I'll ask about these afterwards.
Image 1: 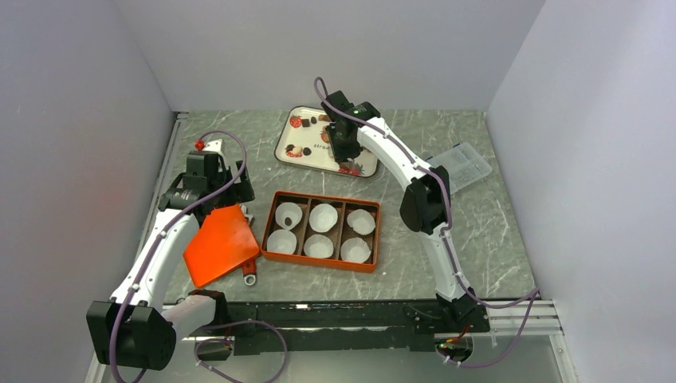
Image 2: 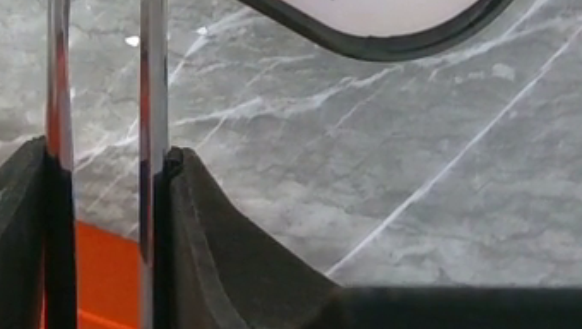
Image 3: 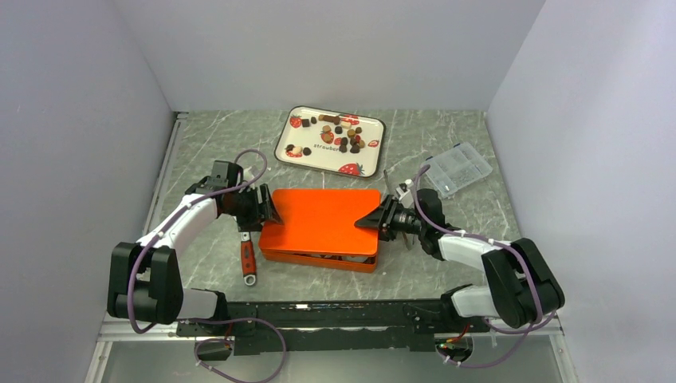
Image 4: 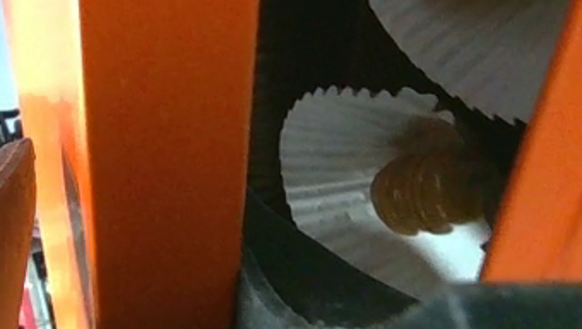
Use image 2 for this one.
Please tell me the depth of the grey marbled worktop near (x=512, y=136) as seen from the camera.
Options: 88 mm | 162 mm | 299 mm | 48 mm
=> 299 mm
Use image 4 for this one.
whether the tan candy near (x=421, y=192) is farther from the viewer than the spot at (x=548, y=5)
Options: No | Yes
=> Yes
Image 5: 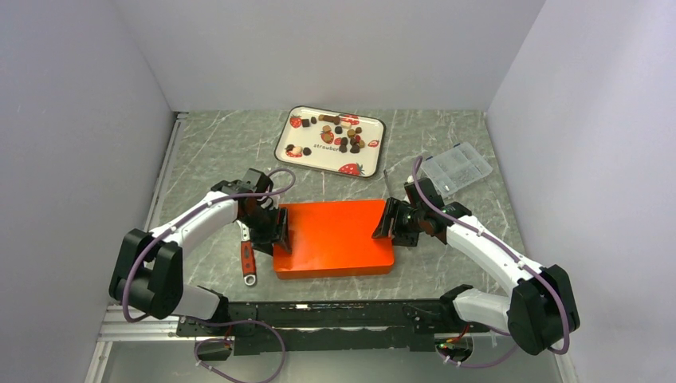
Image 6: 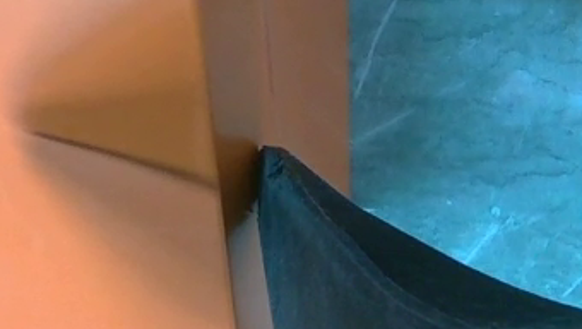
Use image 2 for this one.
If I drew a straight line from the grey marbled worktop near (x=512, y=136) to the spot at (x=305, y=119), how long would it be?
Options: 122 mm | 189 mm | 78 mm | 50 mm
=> 78 mm
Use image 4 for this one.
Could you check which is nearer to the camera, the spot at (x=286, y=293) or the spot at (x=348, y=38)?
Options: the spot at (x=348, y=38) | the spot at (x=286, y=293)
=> the spot at (x=286, y=293)
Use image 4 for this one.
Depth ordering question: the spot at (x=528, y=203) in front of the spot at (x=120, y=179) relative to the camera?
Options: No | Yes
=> No
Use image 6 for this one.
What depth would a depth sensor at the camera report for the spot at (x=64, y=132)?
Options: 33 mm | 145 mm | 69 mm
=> 145 mm
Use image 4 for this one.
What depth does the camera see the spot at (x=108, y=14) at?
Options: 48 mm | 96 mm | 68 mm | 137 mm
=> 68 mm
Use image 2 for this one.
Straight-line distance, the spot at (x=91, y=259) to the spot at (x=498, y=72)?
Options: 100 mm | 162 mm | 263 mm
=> 162 mm
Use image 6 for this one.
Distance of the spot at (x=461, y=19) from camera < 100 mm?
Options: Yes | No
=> No
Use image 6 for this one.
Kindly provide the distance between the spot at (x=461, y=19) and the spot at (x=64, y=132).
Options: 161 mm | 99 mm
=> 99 mm
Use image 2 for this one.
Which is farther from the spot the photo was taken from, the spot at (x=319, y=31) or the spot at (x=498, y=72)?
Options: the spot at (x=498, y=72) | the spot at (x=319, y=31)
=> the spot at (x=498, y=72)
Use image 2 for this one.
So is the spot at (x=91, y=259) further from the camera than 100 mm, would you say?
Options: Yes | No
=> Yes
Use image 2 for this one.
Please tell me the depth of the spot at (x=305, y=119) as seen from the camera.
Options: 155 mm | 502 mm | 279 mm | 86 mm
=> 279 mm
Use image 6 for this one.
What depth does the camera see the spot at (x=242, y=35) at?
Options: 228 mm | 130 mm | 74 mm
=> 130 mm
